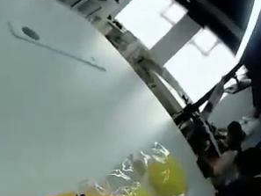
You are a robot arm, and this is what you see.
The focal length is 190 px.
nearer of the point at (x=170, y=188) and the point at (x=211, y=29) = the point at (x=170, y=188)
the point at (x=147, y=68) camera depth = 4.81m
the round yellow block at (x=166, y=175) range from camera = 0.27m
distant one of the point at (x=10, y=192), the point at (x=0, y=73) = the point at (x=0, y=73)
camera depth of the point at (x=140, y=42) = 4.93m
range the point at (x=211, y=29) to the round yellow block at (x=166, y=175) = 5.30m
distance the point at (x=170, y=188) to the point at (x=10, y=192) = 0.24m
